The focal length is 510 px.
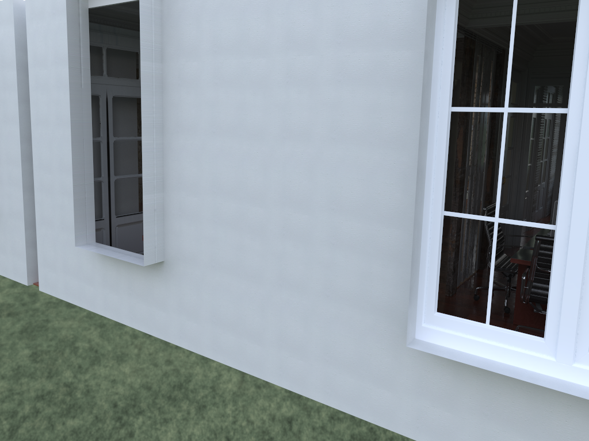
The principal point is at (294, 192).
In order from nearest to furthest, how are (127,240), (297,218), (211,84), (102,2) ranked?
(297,218), (211,84), (102,2), (127,240)

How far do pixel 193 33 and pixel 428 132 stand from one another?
200 cm

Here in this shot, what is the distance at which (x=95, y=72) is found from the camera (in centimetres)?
570

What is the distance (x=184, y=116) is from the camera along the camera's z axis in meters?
3.89

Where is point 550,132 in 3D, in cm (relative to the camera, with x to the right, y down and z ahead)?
(501, -117, 999)

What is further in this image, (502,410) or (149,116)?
(149,116)

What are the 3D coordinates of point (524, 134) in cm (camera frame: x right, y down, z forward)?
(343, -86, 758)

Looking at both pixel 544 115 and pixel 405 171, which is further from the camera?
pixel 544 115

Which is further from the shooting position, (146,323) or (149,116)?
(146,323)

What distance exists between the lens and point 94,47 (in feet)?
18.6

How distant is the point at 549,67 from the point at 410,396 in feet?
19.7

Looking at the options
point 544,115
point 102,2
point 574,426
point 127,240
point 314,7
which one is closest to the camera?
point 574,426

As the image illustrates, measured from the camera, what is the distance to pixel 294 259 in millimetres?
3439

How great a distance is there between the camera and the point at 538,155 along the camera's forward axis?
29.3 ft

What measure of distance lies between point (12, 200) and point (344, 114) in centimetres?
421

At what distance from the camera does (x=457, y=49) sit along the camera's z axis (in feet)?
25.7

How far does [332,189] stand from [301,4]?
118 centimetres

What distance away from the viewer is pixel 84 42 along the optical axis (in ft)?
14.6

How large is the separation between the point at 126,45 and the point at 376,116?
366 centimetres

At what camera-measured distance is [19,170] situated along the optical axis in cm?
540

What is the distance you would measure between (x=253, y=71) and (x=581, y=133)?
2038mm

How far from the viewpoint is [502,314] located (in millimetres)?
5050

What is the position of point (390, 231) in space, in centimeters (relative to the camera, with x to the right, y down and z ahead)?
(57, 23, 301)
